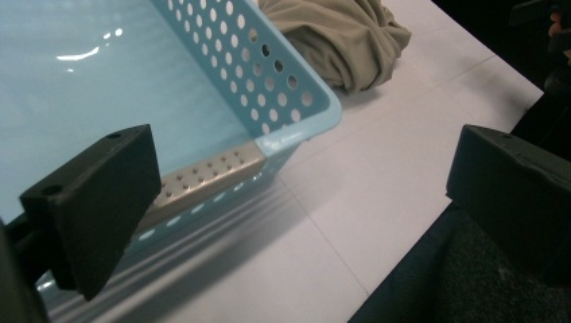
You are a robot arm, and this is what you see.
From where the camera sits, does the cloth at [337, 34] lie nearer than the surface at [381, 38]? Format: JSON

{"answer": true}

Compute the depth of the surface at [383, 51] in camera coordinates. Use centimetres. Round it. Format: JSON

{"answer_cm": 28}

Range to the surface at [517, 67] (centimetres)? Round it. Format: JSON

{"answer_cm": 54}

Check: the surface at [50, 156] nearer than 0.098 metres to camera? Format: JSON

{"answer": false}

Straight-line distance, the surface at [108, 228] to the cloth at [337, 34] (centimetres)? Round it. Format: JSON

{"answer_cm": 23}

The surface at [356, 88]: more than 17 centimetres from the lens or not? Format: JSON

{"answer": true}

